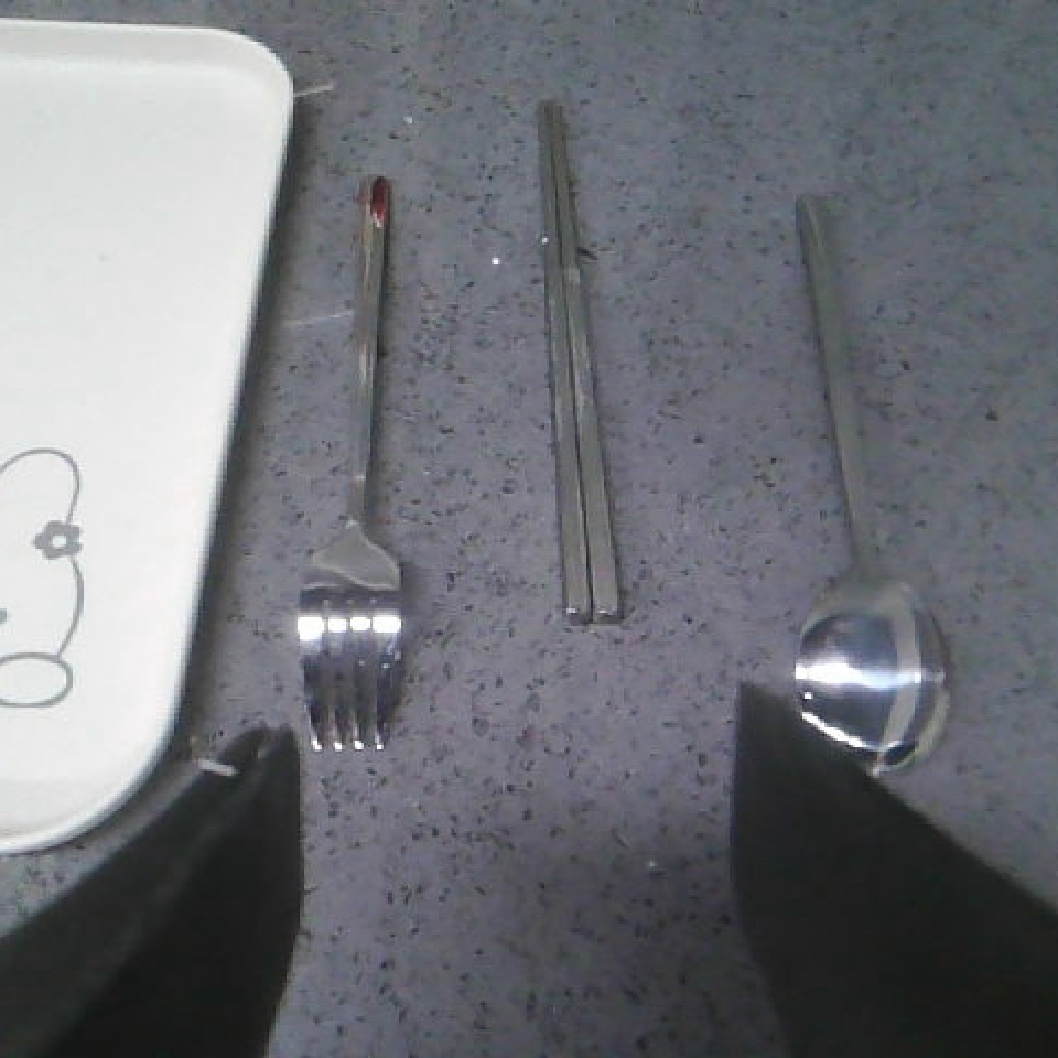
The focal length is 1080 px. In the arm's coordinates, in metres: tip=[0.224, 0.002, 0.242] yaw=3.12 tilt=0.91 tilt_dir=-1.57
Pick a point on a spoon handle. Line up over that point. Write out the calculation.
Spoon handle: pixel (829, 314)
Spot straight below the gripper: (548, 984)
Gap right in the image ≈ 0.088 m
Gap up in the image ≈ 0.180 m
Image right, in the arm's axes = (cos(yaw), sin(yaw)) = (cos(3.12), sin(3.12)) = (-1.000, 0.022)
Image up, in the arm's axes = (-sin(yaw), cos(yaw)) = (-0.022, -1.000)
Move = gap right × image right + gap up × image up = 0.088 × (-1.000, 0.022) + 0.180 × (-0.022, -1.000) = (-0.092, -0.178) m
Goal = tip + move = (0.224, 0.002) + (-0.092, -0.178) = (0.132, -0.176) m
Distance to move = √((-0.092)² + (-0.178)²) = 0.200 m
Lined up before the move (within 0.02 m)? 0.200 ≥ 0.02, so no
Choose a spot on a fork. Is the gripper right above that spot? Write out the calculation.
Fork: pixel (349, 600)
Spot straight below the gripper: (548, 984)
Gap right in the image ≈ -0.047 m
Gap up in the image ≈ 0.086 m
Image right, in the arm's axes = (cos(yaw), sin(yaw)) = (cos(3.12), sin(3.12)) = (-1.000, 0.022)
Image up, in the arm's axes = (-sin(yaw), cos(yaw)) = (-0.022, -1.000)
Move = gap right × image right + gap up × image up = -0.047 × (-1.000, 0.022) + 0.086 × (-0.022, -1.000) = (0.045, -0.087) m
Goal = tip + move = (0.224, 0.002) + (0.045, -0.087) = (0.269, -0.085) m
Distance to move = √(0.045² + (-0.087)²) = 0.098 m
Lined up (within 0.02 m)? 0.098 ≥ 0.02, so no
